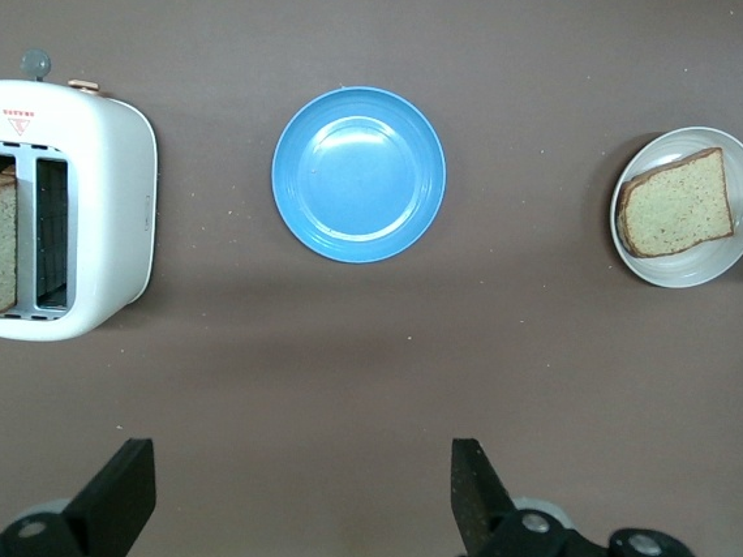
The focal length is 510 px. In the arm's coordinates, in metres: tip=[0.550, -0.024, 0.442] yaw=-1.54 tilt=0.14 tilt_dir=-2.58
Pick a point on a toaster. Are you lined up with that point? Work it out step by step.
Toaster: at (78, 148)
Where the gripper would land: (302, 237)
Gap right in the image ≈ -0.181 m
Gap up in the image ≈ 0.103 m
Image right, in the arm's axes = (cos(yaw), sin(yaw)) = (cos(-1.54), sin(-1.54)) = (0.031, -1.000)
Image up, in the arm's axes = (-sin(yaw), cos(yaw)) = (1.000, 0.031)
Move = gap right × image right + gap up × image up = -0.181 × (0.031, -1.000) + 0.103 × (1.000, 0.031) = (0.097, 0.184) m
Target = tip + move = (0.550, -0.024) + (0.097, 0.184) = (0.647, 0.160) m
Length of the move = √(0.097² + 0.184²) = 0.208 m
Lined up (within 0.02 m)? 0.208 ≥ 0.02, so no
